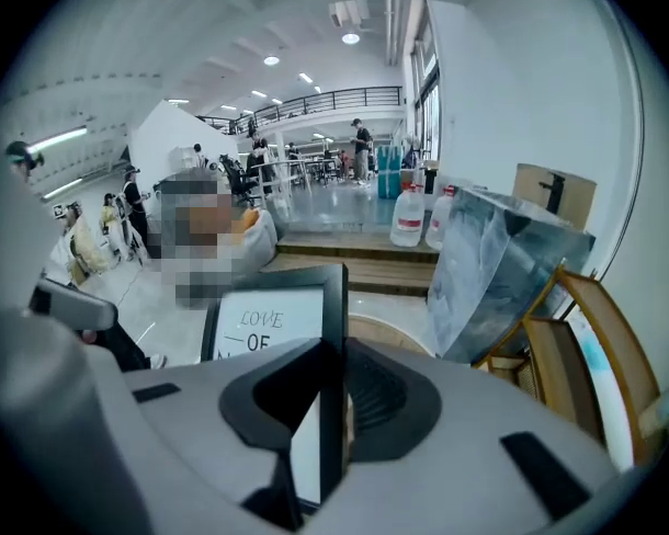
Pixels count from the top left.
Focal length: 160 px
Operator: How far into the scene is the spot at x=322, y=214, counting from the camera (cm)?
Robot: It's about 210.3 centimeters away.
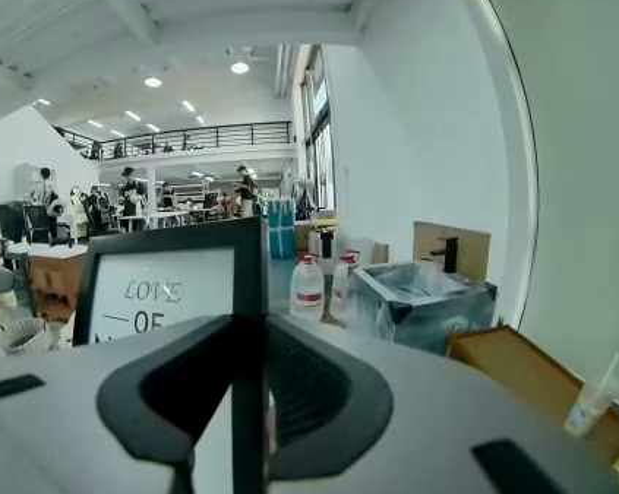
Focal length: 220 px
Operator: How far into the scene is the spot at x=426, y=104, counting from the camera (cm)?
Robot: It's about 114.6 centimeters away.
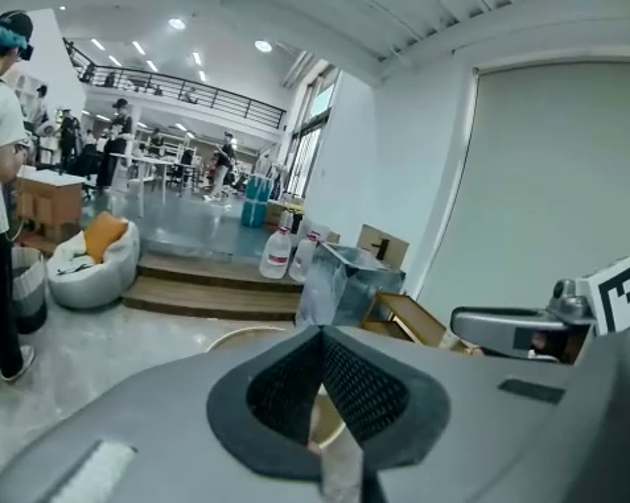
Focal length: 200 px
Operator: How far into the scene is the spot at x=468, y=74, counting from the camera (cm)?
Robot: It's about 98.3 centimeters away.
